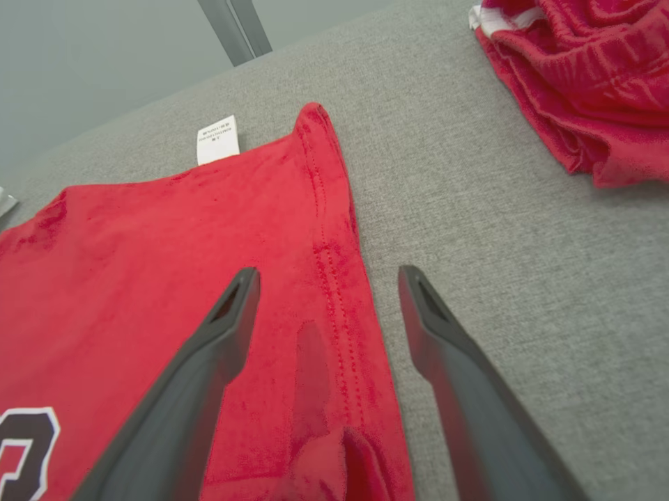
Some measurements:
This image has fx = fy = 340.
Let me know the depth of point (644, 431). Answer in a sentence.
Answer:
Looking through the camera, point (644, 431) is about 9.6cm away.
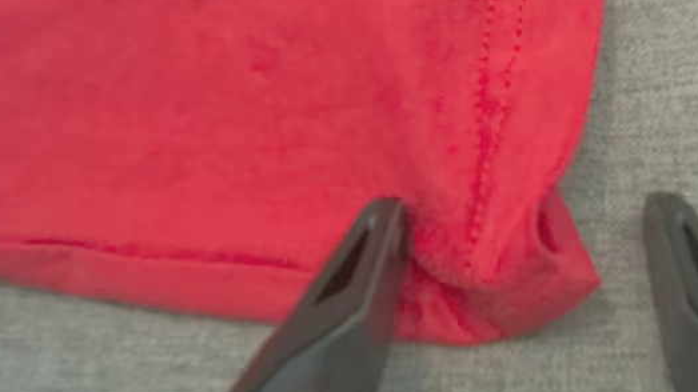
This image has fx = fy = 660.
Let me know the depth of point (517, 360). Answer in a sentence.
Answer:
Looking through the camera, point (517, 360) is about 9.2cm away.
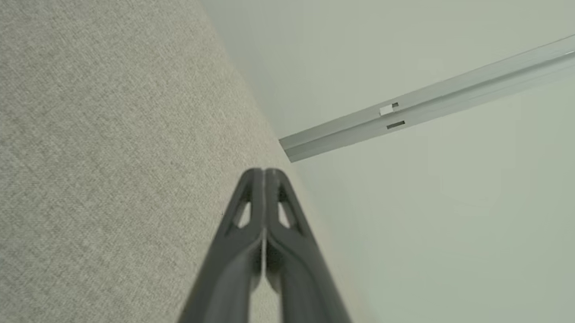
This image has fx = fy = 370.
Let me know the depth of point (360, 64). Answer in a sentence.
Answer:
Looking through the camera, point (360, 64) is about 68.8cm away.
